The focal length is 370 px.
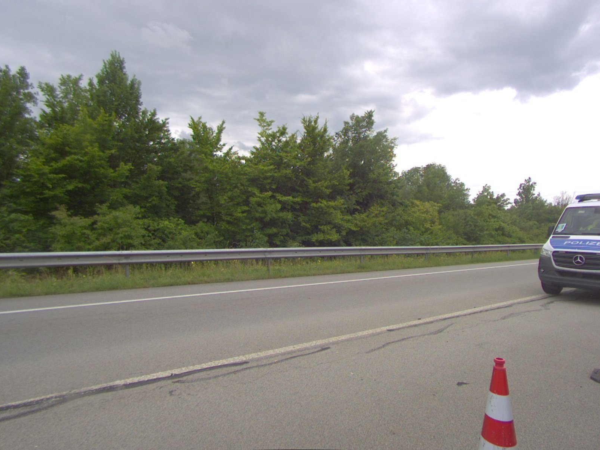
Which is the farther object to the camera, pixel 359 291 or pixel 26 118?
pixel 26 118

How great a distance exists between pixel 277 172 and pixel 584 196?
467 inches

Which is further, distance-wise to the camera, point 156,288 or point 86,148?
point 86,148

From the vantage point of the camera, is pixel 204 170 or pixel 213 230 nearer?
pixel 213 230

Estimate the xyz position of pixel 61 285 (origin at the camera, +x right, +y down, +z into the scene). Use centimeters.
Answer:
(-505, 124, 785)

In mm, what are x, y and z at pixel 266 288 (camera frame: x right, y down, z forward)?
(-771, 1411, 8580)

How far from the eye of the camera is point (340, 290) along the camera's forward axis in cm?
839

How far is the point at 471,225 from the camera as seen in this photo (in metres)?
25.4

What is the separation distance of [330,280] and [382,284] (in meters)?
1.35

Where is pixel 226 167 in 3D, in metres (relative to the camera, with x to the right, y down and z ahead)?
(-3.21, -2.41, 16.19)

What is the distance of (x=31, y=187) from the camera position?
41.9ft

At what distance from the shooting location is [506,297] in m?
8.05

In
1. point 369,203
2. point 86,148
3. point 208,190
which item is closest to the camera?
point 86,148

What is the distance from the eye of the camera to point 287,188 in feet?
74.4

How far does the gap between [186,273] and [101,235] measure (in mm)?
3152

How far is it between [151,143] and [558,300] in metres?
15.7

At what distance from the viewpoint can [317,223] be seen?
1809cm

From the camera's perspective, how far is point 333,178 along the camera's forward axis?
20573 mm

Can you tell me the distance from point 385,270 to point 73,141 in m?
12.1

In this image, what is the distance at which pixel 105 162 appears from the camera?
15.8 metres

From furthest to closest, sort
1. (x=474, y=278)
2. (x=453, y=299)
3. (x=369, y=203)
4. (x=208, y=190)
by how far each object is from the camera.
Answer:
(x=369, y=203) → (x=208, y=190) → (x=474, y=278) → (x=453, y=299)

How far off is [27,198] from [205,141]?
283 inches

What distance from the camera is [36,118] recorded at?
1437cm
